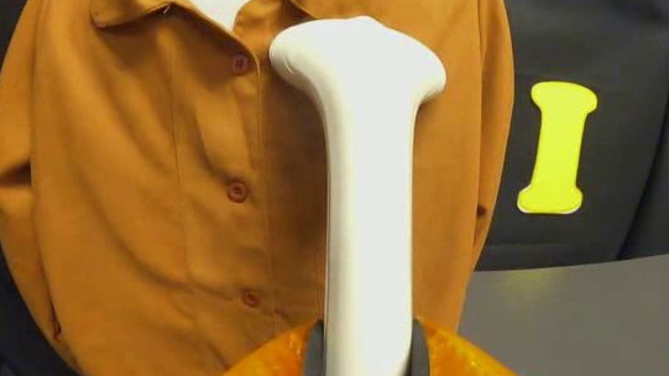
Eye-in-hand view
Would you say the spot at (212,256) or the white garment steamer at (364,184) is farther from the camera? The spot at (212,256).
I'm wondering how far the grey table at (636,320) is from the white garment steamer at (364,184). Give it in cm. ~39.0 cm.
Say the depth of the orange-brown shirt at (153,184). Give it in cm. ~27.9 cm.
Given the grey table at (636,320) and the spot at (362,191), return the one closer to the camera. The spot at (362,191).
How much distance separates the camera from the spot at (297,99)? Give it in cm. ~26.7 cm.
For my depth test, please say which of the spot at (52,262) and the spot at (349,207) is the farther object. The spot at (52,262).
